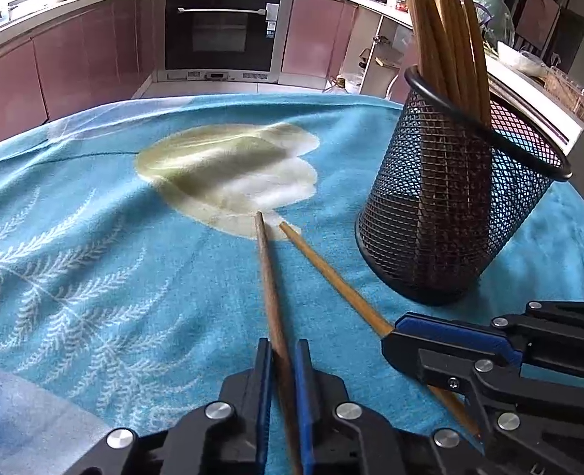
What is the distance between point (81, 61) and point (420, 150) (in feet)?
4.446

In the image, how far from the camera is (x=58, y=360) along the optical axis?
0.334 feet

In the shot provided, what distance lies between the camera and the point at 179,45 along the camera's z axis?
1850 mm

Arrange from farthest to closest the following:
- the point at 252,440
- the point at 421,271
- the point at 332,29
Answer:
the point at 332,29 → the point at 421,271 → the point at 252,440

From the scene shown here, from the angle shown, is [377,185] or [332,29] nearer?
[377,185]

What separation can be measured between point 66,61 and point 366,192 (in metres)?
1.207

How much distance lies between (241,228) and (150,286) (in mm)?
58

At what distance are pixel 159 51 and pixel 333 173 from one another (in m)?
2.273

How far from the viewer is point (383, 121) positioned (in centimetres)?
28.4

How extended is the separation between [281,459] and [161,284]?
0.093 m

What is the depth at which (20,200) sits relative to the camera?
15.6 centimetres

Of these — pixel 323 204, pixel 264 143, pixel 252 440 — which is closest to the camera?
pixel 252 440

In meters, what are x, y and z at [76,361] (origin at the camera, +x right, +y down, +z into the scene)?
(-0.092, 0.051, 0.105)

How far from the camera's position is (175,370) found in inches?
4.49

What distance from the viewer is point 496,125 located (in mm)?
150

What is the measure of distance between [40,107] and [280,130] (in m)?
0.969

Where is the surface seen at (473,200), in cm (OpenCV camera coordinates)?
(7.4, -1.7, 11.4)

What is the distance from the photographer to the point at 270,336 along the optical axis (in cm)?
13.0

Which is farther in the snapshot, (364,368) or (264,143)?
(264,143)

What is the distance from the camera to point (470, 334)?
0.113 metres

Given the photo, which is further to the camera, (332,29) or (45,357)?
(332,29)

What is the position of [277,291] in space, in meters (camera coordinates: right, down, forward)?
(-0.007, 0.025, 0.148)

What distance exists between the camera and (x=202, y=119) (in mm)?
234
